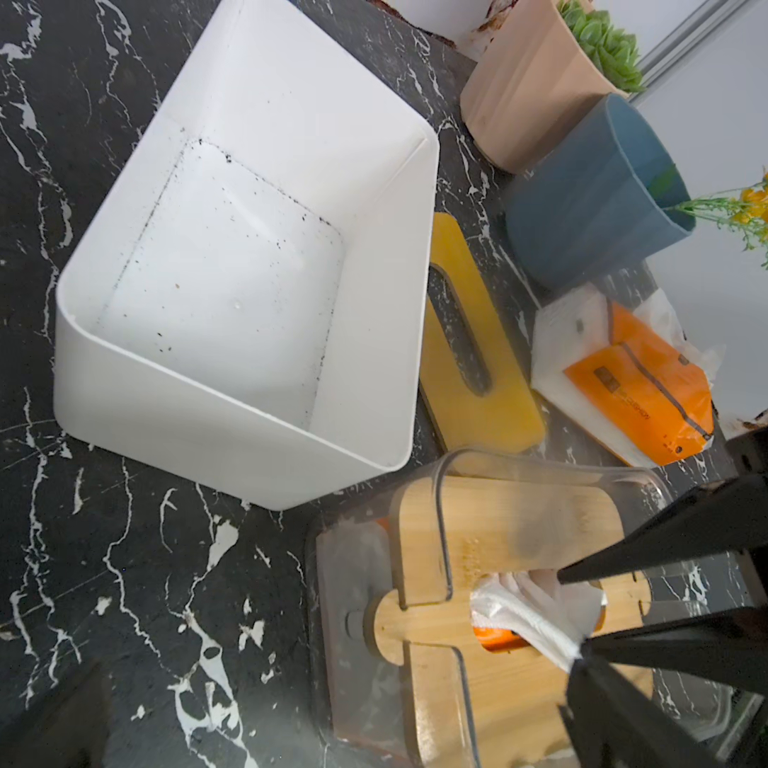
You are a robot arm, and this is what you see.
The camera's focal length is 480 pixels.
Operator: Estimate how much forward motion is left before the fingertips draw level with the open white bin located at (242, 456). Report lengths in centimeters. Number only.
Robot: 9.7
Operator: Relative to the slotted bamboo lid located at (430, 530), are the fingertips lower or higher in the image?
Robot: Lower
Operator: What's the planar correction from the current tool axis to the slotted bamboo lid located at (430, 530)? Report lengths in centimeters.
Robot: 3.3 right; 3.5 down
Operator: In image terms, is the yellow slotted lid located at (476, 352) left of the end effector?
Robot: No
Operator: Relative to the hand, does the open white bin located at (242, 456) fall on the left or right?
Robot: left
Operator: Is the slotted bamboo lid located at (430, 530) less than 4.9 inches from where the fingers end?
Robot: Yes
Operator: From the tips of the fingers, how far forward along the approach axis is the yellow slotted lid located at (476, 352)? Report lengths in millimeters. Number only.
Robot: 305
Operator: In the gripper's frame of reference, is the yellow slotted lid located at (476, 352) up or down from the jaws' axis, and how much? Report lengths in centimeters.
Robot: 4.4 down
